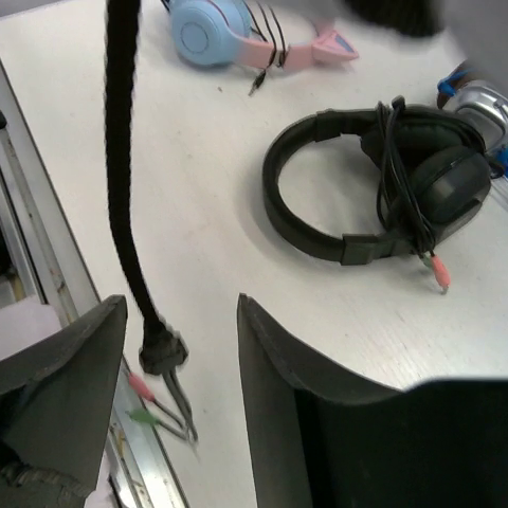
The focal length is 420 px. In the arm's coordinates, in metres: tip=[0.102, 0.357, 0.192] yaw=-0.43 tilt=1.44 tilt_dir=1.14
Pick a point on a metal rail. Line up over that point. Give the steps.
Metal rail: pixel (28, 243)
Spot straight below the gripper: (191, 410)
Offset right in the image: about -0.153 m
Offset up in the image: about 0.147 m
Image right, in the arm's axes = (cos(yaw), sin(yaw)) = (cos(-0.43), sin(-0.43)) = (0.909, -0.417)
Image up, in the arm's axes = (-sin(yaw), cos(yaw)) = (0.417, 0.909)
Move = offset right * image right + offset up * image up = -0.153 * (0.909, -0.417) + 0.147 * (0.417, 0.909) = (-0.078, 0.197) m
New position = tip + move = (0.102, 0.357) + (-0.078, 0.197) = (0.024, 0.554) m
Length of the move = sqrt((-0.078)^2 + 0.197^2) = 0.212 m
Lined up before the move (within 0.02 m)? 0.212 >= 0.02, so no
